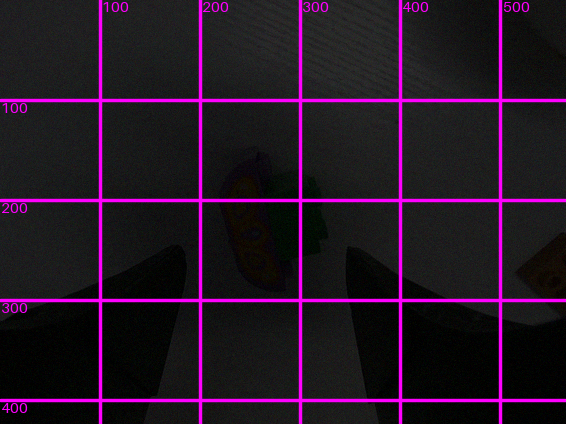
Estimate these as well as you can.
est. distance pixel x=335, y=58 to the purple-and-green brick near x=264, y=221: 8 centimetres
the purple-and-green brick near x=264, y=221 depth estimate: 15 centimetres
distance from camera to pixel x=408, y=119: 16 centimetres
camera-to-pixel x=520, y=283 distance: 20 centimetres
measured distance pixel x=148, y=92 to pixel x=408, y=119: 12 centimetres
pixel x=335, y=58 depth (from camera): 15 centimetres
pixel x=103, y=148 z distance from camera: 17 centimetres
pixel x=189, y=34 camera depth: 15 centimetres
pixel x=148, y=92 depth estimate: 16 centimetres
